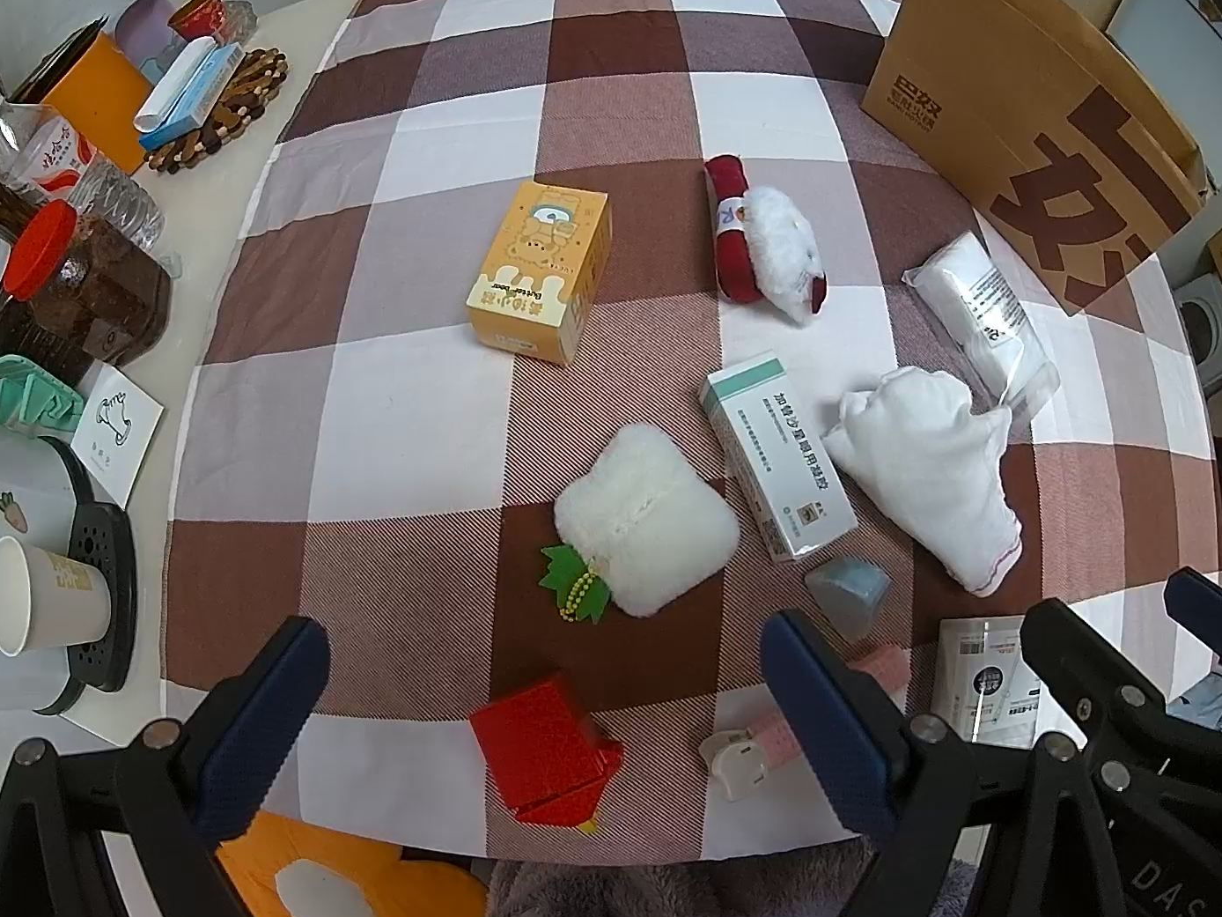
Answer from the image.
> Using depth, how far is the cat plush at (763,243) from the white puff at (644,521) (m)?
Somewhere around 0.14 m.
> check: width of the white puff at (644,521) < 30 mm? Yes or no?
No
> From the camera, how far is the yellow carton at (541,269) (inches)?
Somewhere near 9 in.
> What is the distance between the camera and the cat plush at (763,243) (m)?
About 0.23 m.
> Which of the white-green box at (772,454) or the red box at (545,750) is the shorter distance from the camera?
The red box sits closer.
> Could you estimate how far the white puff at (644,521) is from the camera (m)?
Approximately 0.22 m.
